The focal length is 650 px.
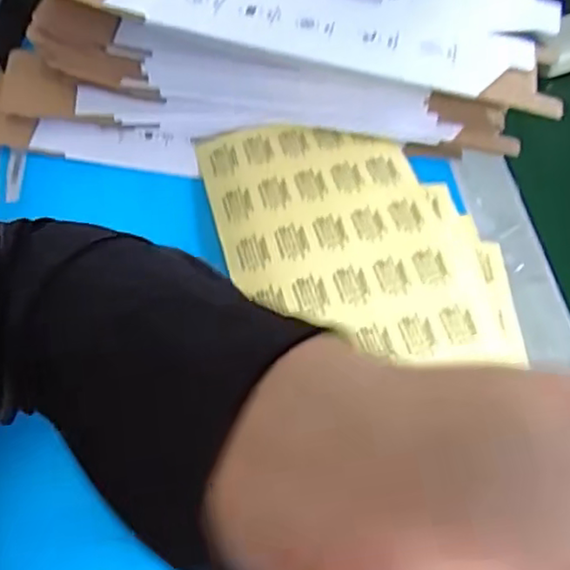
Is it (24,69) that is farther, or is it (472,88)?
(24,69)

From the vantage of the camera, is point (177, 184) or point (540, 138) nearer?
point (177, 184)

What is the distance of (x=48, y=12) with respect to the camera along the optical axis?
373mm

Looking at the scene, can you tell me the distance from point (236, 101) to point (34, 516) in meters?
0.26

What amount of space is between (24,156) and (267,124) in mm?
160

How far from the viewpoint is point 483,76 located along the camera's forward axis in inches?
13.05

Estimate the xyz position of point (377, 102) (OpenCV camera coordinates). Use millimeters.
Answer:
(56, -111, 392)

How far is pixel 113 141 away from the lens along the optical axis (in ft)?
1.37

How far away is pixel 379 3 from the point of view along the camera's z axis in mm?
363

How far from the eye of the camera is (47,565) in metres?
0.29

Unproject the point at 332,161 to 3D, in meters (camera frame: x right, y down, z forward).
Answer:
(0.029, -0.077, 0.401)

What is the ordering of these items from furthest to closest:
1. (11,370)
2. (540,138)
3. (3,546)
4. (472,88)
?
1. (540,138)
2. (472,88)
3. (3,546)
4. (11,370)

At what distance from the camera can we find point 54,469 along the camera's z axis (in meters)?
0.30

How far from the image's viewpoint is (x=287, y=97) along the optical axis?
1.289 feet

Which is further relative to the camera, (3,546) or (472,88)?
(472,88)

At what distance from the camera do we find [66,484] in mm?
299

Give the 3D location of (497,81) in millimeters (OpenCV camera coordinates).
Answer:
(107, -103, 329)

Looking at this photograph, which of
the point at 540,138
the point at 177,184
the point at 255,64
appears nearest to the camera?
the point at 255,64

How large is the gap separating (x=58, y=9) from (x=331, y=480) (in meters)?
0.35

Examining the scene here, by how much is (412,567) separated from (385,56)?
0.912 ft

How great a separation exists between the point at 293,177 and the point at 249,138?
4.3 centimetres

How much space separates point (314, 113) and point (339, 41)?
0.07 metres

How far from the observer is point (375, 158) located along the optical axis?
40.4 centimetres
